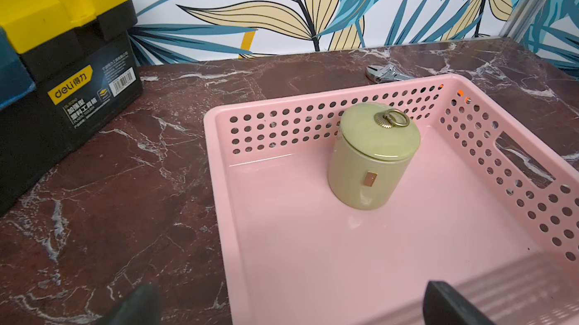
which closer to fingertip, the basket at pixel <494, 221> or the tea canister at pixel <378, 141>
Between the basket at pixel <494, 221> and the tea canister at pixel <378, 141>, my fingertips are closest to the tea canister.
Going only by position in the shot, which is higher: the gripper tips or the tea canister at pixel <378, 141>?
The tea canister at pixel <378, 141> is higher in the shot.
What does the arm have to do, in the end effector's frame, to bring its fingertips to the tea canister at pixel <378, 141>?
In the end effector's own frame, reaching the tea canister at pixel <378, 141> takes a move of 8.3 cm to the right, 3.5 cm down and 17.0 cm forward.
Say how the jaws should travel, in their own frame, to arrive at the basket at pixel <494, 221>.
The TCP reaches the basket at pixel <494, 221> after a tool-frame translation of 23.6 cm to the right, 14.0 cm down and 18.3 cm forward.
